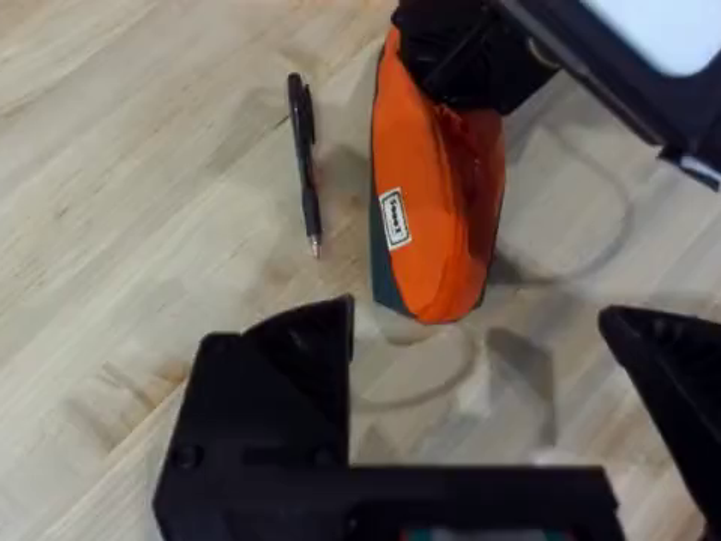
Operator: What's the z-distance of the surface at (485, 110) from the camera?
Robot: 33.5 cm.
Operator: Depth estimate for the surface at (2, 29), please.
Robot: 41.3 cm.
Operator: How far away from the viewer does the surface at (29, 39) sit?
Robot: 41.2 cm.
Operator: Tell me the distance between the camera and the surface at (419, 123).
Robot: 33.8 cm.
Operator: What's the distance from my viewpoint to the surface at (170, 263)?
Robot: 38.0 cm.
